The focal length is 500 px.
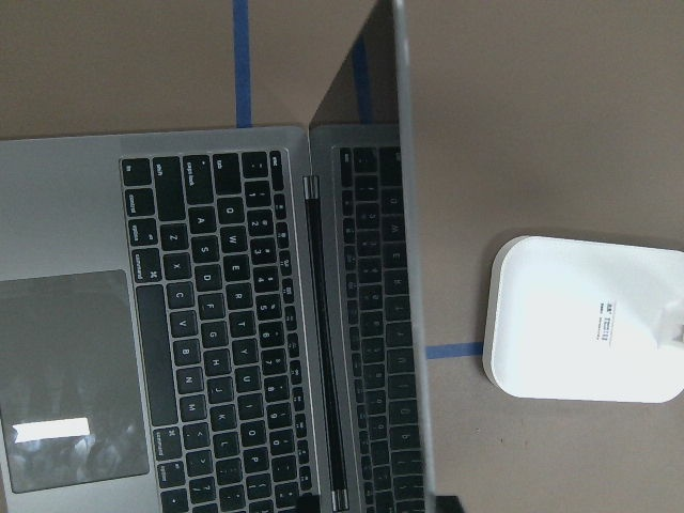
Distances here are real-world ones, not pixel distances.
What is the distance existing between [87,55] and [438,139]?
0.240 m

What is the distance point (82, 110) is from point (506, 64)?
293 mm

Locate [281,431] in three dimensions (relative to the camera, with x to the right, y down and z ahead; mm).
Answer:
(-42, 120, 344)

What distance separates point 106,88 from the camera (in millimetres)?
319

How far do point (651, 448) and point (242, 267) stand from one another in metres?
0.357

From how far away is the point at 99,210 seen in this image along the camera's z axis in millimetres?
317

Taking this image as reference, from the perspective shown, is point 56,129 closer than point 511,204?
Yes

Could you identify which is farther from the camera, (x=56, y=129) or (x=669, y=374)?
(x=669, y=374)

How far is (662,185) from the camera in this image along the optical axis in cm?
38.9

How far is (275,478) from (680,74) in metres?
0.433

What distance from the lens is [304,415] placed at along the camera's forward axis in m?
0.346

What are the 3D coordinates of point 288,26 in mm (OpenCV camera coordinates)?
(-36, -157, 335)

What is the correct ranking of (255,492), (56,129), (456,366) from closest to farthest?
(56,129) → (255,492) → (456,366)

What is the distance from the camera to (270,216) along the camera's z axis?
33.4 cm

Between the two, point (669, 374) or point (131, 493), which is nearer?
point (131, 493)

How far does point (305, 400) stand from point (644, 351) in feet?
0.852

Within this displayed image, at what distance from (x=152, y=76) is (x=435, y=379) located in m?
0.287

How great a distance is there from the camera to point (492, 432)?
0.376m

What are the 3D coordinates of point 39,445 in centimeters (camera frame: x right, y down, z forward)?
(-19.5, 12.0, 31.8)

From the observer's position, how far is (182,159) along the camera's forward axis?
324mm

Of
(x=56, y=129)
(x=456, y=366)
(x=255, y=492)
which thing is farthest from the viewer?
(x=456, y=366)

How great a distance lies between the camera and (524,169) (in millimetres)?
369

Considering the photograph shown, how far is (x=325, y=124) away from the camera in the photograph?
0.921 ft
